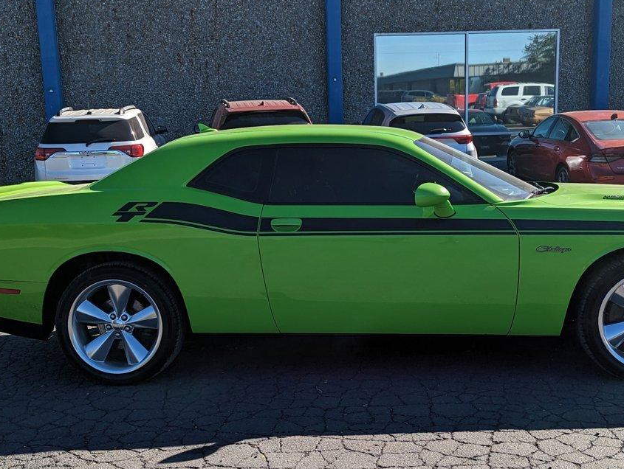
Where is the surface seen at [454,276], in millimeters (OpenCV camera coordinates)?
(829, 246, 4924)

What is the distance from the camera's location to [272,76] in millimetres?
17228

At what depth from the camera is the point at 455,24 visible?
17.6 meters

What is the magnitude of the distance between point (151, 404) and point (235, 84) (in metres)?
12.9

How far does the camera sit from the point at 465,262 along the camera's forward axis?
16.1 feet

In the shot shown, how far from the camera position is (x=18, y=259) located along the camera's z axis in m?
5.29

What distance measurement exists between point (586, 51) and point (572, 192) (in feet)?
44.5

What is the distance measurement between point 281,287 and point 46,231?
148 cm

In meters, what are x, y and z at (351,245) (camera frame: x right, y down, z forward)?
(0.24, 0.07, 4.99)

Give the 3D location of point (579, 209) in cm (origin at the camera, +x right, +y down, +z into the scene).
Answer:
(159, -15, 500)

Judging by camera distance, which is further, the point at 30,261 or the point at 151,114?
the point at 151,114

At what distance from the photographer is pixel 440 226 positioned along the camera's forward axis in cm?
496

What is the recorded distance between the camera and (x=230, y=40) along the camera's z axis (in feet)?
55.9

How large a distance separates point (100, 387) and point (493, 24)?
14.5m

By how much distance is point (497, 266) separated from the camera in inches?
193

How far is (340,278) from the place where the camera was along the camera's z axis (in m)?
5.01

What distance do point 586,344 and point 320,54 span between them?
43.2 ft

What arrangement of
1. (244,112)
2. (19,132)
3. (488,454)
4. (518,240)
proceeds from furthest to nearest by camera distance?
(19,132), (244,112), (518,240), (488,454)

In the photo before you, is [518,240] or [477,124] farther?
[477,124]

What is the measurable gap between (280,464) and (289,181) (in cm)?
185

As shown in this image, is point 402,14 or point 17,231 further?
point 402,14

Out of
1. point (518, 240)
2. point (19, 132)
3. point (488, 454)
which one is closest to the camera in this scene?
point (488, 454)

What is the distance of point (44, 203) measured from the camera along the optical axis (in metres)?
5.33
